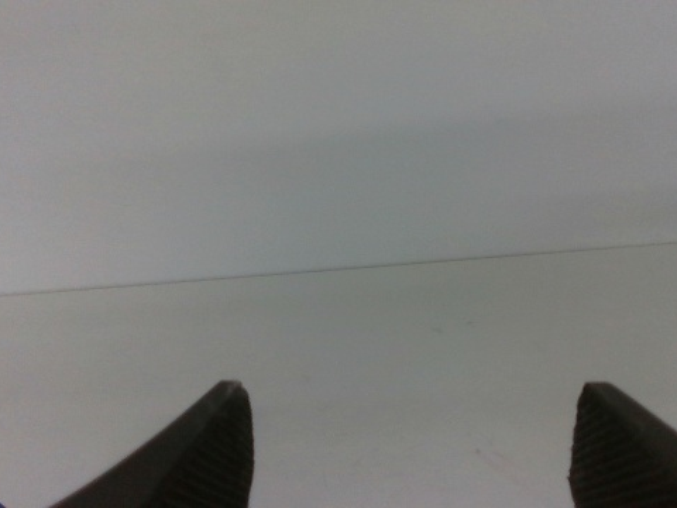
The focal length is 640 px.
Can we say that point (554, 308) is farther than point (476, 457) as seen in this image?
Yes

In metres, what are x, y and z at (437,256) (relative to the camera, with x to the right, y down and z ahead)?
(0.107, 0.002, 0.680)

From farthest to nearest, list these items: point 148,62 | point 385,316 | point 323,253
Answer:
1. point 323,253
2. point 385,316
3. point 148,62

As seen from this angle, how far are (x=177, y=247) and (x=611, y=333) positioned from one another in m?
0.46

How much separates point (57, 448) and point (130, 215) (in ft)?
0.79

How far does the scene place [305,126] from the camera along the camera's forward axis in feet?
1.96

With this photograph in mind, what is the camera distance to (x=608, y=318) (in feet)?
1.90

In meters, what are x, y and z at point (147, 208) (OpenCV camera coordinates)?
(-0.199, -0.048, 0.685)

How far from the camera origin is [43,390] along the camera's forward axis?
630 mm

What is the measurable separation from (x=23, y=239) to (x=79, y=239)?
0.213 feet

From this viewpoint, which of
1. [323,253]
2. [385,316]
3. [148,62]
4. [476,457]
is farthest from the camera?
[323,253]

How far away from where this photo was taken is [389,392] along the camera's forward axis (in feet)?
1.88

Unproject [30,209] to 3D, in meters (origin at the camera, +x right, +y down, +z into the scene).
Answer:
(-0.326, -0.047, 0.705)

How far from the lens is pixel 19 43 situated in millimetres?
577

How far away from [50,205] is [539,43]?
51.6 cm

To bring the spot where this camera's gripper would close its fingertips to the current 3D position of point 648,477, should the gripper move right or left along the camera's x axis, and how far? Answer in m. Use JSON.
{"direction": "right", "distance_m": 0.029}

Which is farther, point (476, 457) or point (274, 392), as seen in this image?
point (274, 392)

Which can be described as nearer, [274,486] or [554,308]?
[274,486]

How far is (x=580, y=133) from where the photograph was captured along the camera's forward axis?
1.855 ft

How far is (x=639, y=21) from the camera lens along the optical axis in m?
0.50

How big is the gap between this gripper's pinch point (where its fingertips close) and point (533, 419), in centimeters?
44.5

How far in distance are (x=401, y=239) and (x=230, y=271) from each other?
202 millimetres

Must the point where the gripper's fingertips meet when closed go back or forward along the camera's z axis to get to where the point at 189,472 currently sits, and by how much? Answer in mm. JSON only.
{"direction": "back", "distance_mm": 30}

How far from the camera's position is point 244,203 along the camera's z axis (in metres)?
0.67

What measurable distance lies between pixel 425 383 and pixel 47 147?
43.1 cm

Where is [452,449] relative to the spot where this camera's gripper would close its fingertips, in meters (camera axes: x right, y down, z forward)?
(0.079, 0.129, 0.403)

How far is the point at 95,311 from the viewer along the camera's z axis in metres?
0.71
